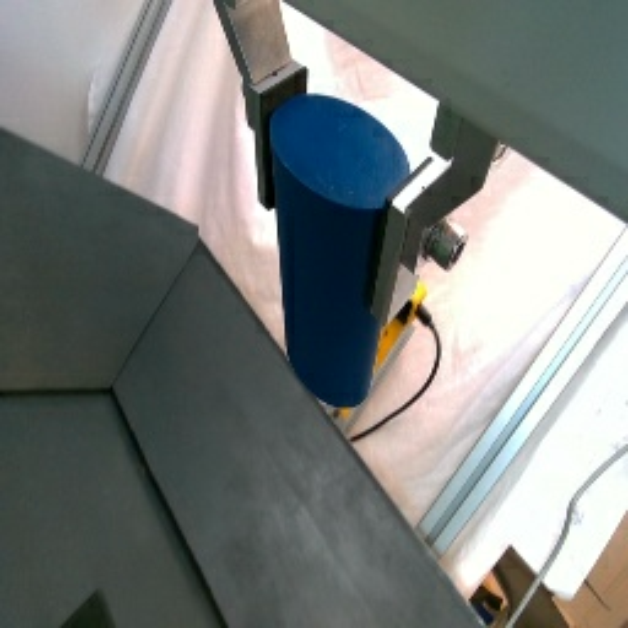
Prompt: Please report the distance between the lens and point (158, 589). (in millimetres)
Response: Roughly 371 mm.

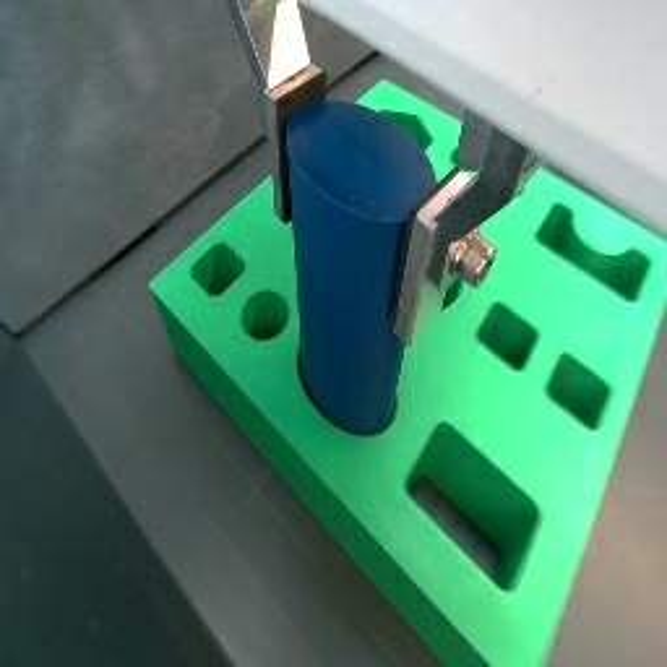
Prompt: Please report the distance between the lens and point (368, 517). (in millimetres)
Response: Roughly 174 mm.

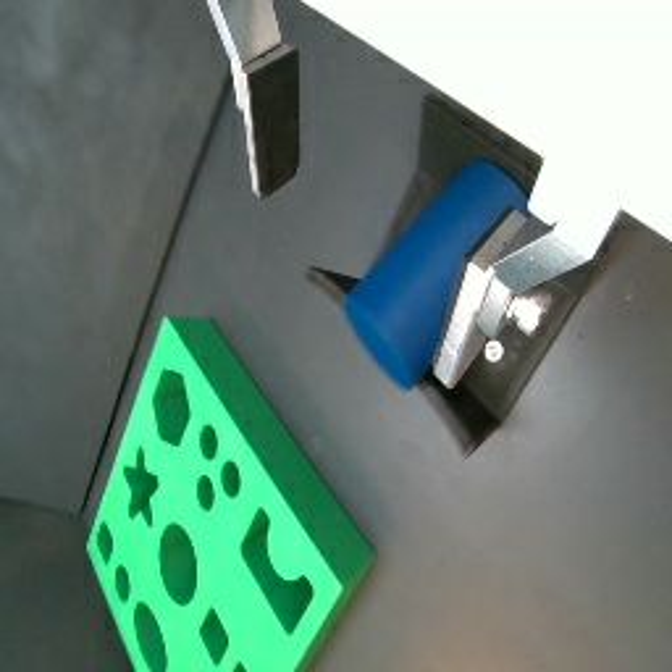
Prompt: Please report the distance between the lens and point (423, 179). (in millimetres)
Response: Roughly 280 mm.

